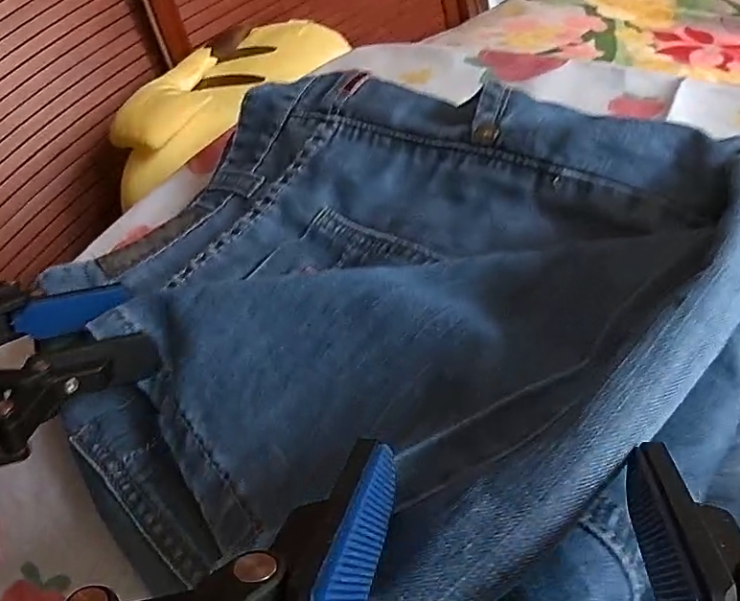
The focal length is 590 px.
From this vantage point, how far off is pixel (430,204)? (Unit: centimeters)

Roughly 25.3 cm.

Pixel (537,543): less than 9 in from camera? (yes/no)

Yes.

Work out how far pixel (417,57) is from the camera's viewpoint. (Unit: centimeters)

Roughly 44.1 cm.

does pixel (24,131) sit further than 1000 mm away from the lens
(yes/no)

No.

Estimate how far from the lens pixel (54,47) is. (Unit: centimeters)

Roughly 69.4 cm.

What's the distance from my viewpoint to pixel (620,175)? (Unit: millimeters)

Roughly 217 mm.

